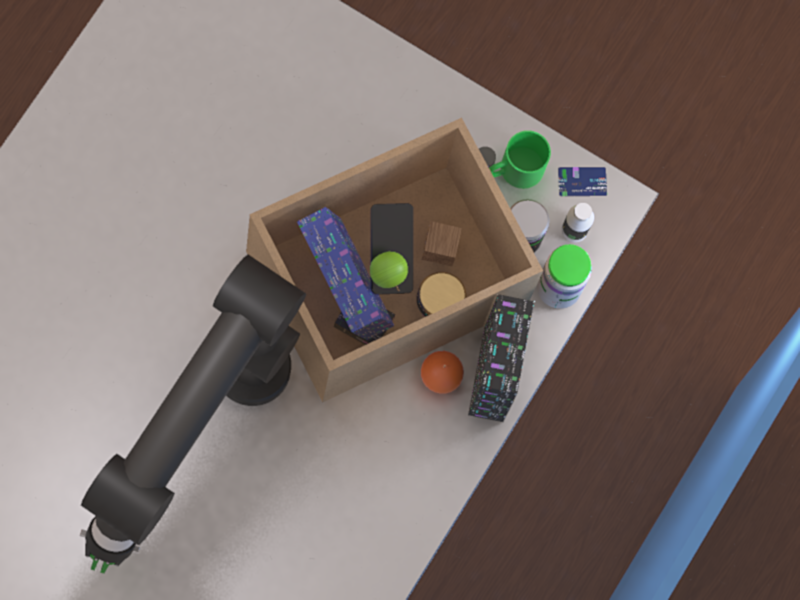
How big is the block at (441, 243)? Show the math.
Actual size ≈ 6.6 cm
Edge pixels: (437, 262), (445, 225)
Size in pixels = sqrt((445 - 437)^2 + (262 - 225)^2) = 38 px
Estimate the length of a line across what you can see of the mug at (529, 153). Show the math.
Actual size ≈ 10.0 cm
Edge pixels: (509, 182), (542, 136)
Size in pixels = sqrt((542 - 509)^2 + (182 - 136)^2) = 57 px
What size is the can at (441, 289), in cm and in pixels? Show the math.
Actual size ≈ 8.4 cm
Edge pixels: (417, 301), (460, 280)
Size in pixels = sqrt((460 - 417)^2 + (301 - 280)^2) = 48 px
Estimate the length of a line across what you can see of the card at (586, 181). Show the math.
Actual size ≈ 8.6 cm
Edge pixels: (558, 181), (606, 181)
Size in pixels = 606 - 558 = 48 px
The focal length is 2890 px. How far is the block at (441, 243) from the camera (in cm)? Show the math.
Distance = focal length * actual size / size in pixels = 2890 * 6.6 / 38 = 501.9 cm
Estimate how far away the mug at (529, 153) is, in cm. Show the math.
Distance = focal length * actual size / size in pixels = 2890 * 10.0 / 57 = 507.0 cm
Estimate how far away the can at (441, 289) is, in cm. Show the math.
Distance = focal length * actual size / size in pixels = 2890 * 8.4 / 48 = 505.8 cm
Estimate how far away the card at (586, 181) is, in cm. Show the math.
Distance = focal length * actual size / size in pixels = 2890 * 8.6 / 48 = 517.8 cm
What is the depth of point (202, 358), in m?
4.52
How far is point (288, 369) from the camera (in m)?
4.95
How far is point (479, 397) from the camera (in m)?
4.86
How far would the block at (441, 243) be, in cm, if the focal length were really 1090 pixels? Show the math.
Distance = focal length * actual size / size in pixels = 1090 * 6.6 / 38 = 189.3 cm
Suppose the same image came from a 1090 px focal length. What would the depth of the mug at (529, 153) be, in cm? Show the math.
Distance = focal length * actual size / size in pixels = 1090 * 10.0 / 57 = 191.2 cm
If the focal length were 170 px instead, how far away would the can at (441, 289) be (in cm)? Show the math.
Distance = focal length * actual size / size in pixels = 170 * 8.4 / 48 = 29.8 cm
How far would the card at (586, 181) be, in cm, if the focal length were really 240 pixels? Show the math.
Distance = focal length * actual size / size in pixels = 240 * 8.6 / 48 = 43.0 cm
